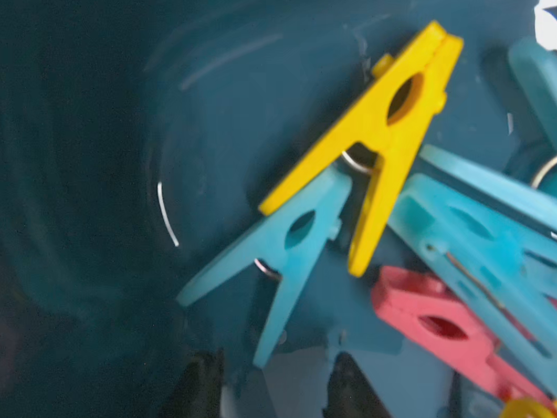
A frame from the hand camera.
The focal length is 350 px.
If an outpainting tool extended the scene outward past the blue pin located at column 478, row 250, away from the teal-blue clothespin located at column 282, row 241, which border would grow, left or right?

Right.

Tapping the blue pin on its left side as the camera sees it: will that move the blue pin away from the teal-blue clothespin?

Yes.

